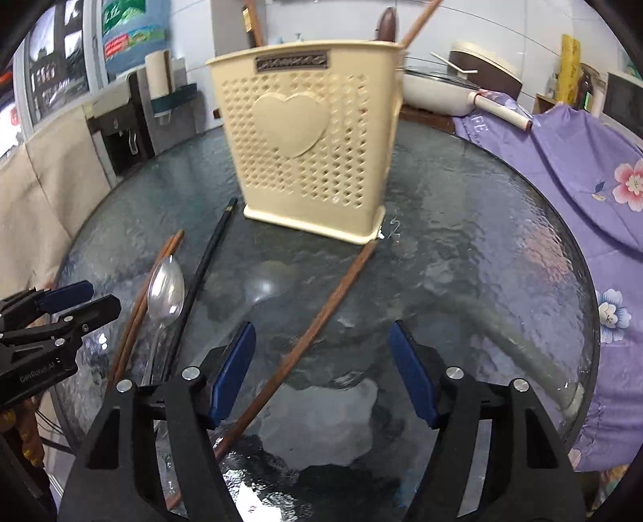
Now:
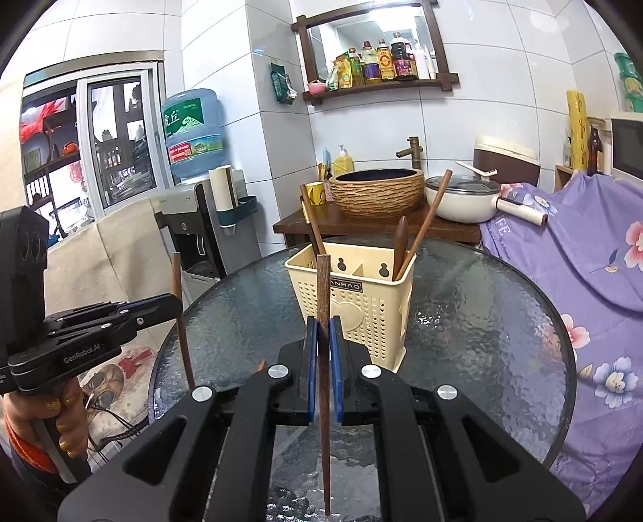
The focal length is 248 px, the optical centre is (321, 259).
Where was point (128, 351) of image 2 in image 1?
[52, 274]
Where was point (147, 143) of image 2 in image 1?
[84, 50]
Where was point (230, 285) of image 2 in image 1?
[154, 164]
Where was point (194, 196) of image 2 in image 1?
[127, 87]
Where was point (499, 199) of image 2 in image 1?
[478, 95]
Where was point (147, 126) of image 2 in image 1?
[85, 34]
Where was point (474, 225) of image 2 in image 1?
[446, 117]
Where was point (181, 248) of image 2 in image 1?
[113, 150]
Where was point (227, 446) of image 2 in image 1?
on the gripper
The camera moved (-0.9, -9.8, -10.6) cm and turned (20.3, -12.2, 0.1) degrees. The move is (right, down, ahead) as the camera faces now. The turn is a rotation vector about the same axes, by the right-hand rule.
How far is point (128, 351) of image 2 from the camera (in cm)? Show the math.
Match in image 1: (52, 274)
Lens distortion: too large to triangulate
Depth ~ 51.6 cm
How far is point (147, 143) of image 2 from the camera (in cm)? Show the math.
Match in image 1: (84, 50)
Lens distortion: too large to triangulate
Depth ~ 88.1 cm
